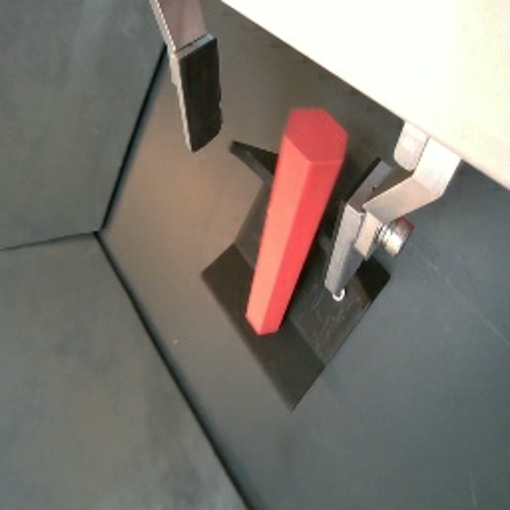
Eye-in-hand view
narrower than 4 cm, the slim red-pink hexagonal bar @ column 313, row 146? yep
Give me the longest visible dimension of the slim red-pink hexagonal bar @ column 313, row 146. Estimated 14.8 cm.
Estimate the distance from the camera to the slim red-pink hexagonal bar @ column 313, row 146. The slim red-pink hexagonal bar @ column 313, row 146 sits about 14.6 cm away.
